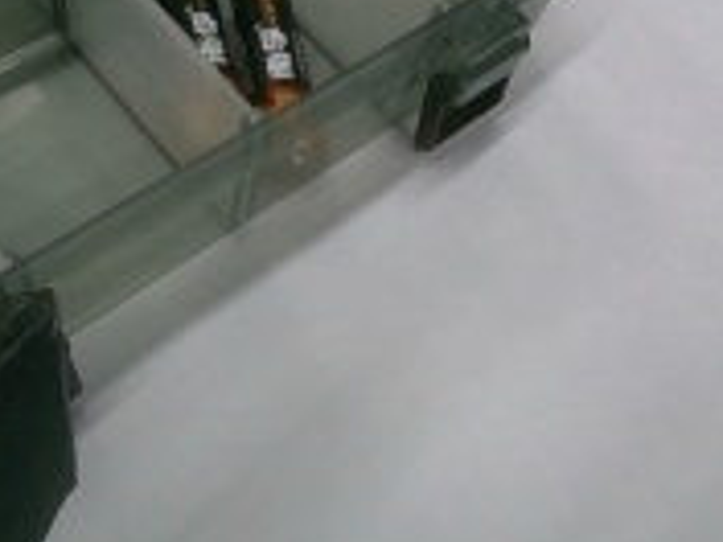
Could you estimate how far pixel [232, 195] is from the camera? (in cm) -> 17.1 cm
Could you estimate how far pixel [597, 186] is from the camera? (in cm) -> 21.9 cm
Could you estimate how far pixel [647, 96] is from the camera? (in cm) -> 23.5 cm
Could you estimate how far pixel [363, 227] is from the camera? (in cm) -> 20.0 cm
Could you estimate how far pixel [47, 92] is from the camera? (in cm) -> 19.6 cm
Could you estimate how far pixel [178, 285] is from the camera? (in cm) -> 18.5 cm
